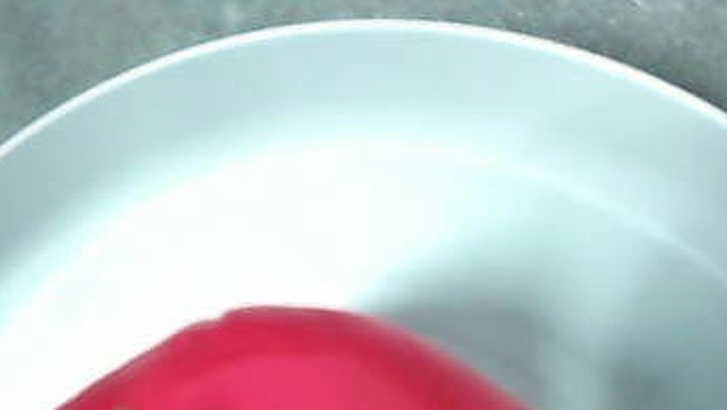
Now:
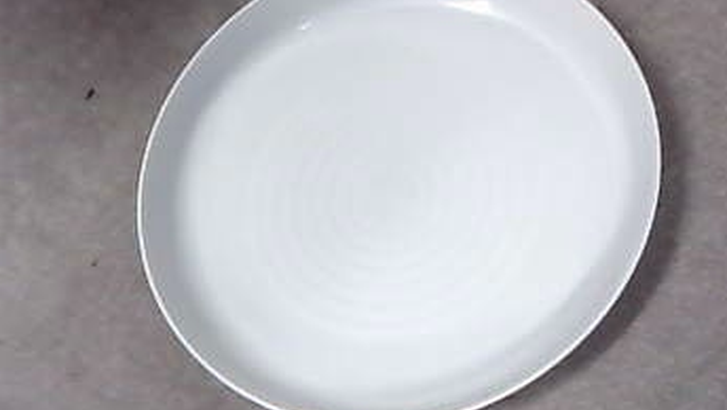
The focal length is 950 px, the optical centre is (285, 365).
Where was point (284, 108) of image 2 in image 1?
[130, 363]
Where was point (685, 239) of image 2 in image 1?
out of view
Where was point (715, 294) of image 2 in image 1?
out of view
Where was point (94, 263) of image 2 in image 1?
out of view
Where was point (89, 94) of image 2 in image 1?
out of view
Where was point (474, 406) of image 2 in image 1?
out of view
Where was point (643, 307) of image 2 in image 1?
out of view
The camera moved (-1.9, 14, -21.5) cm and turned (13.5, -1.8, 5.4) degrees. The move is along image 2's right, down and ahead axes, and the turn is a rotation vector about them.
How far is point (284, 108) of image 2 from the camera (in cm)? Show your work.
Match in image 1: (130, 363)
Lens distortion: small
Corrected for the turn = (130, 363) rotated by (-13.5, 1.8, -5.4) degrees = (168, 604)
Disparity in y = 604 − 108 = 496 px
Pixels from centre = 604 − 365 = 239 px
Depth = (focal length × move down − pixels from centre × move ahead) ÷ disparity = (950 × 14 − 239 × (-21.5)) ÷ 496 = (13300 − (-5138.5)) ÷ 496 = 18438.5 ÷ 496 = 37.2 cm
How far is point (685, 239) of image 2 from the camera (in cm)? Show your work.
Match in image 1: out of view, so can't triangulate
Depth by eye ≈ 32.2 cm
